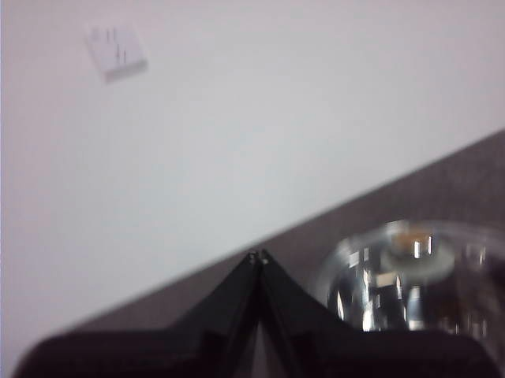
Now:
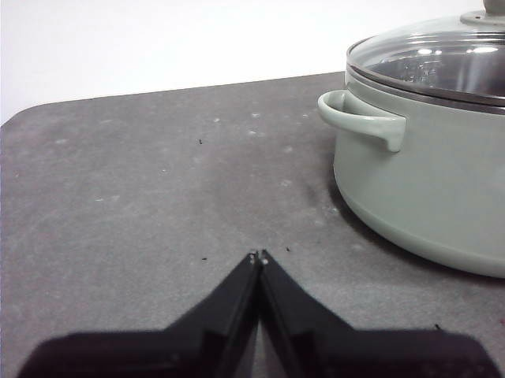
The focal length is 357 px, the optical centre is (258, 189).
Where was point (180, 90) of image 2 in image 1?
[163, 289]
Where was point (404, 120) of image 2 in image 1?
out of view
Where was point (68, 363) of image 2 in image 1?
on the gripper
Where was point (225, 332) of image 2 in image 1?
on the gripper
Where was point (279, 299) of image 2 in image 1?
on the gripper
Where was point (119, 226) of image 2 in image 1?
out of view
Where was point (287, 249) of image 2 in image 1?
out of view
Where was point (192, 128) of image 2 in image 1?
hidden
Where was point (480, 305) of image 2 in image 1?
out of view
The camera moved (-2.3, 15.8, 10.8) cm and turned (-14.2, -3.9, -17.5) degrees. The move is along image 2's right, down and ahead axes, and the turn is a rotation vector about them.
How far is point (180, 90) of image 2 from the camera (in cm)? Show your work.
In image 1: (163, 289)
Lens distortion: small
Corrected for the turn = (163, 289) rotated by (14.2, 3.9, 17.5) degrees = (179, 171)
Parallax in y = 171 - 90 = 81 px
Pixels from centre = 171 - 189 = -18 px
Depth = (focal length * move down - pixels from centre * move ahead) / parallax = (357 * 15.8 - (-18) * 10.8) / 81 = (5640.6 - (-194.4)) / 81 = 5835 / 81 = 72.0 cm
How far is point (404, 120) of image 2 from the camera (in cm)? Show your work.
In image 1: out of view, so can't triangulate
Depth by eye ≈ 22.7 cm
